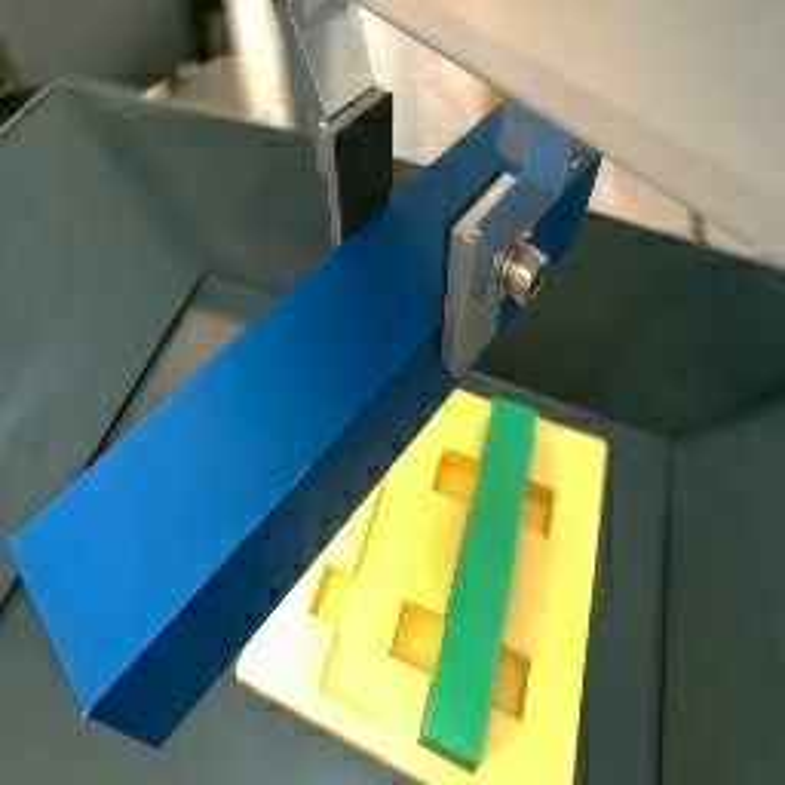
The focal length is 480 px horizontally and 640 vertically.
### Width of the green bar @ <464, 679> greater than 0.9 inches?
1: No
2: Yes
2

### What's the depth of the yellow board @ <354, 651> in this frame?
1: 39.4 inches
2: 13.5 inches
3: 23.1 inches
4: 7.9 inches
2

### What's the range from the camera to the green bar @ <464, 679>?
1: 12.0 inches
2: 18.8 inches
1

